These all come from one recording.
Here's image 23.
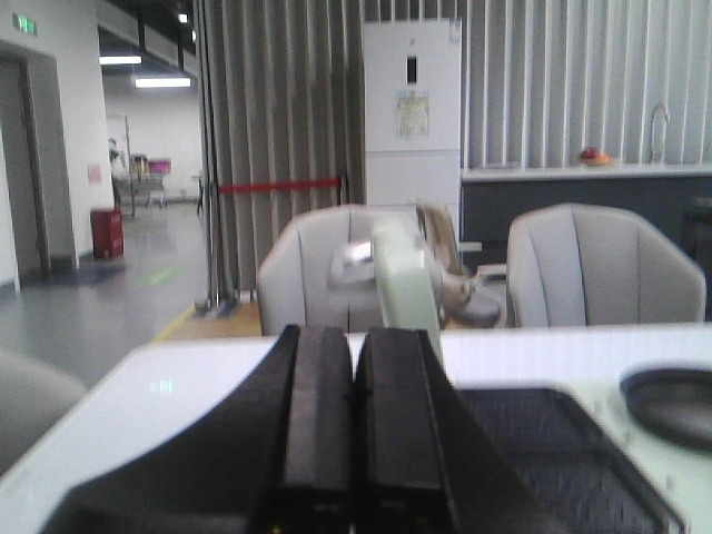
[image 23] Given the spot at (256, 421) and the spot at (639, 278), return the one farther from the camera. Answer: the spot at (639, 278)
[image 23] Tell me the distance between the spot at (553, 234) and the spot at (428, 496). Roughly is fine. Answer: 142cm
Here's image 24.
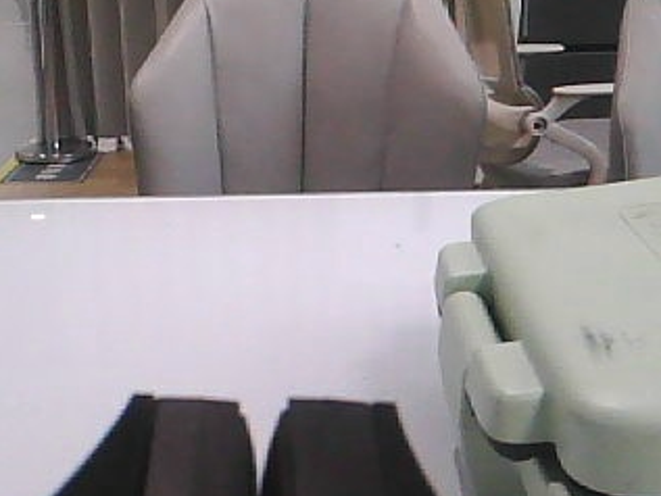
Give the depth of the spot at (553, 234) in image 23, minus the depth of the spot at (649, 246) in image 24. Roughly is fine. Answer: 92cm
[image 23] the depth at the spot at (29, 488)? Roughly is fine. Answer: 52cm
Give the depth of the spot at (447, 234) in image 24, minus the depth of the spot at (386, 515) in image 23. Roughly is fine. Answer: 76cm
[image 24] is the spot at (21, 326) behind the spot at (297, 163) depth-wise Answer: no
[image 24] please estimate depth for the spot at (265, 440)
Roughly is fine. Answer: 52cm
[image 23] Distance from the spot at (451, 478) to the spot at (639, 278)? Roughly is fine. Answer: 146cm
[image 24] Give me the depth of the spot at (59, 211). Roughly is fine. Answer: 89cm
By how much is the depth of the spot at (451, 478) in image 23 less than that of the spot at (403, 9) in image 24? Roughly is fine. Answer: 136cm
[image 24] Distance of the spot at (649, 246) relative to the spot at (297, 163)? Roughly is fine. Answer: 105cm
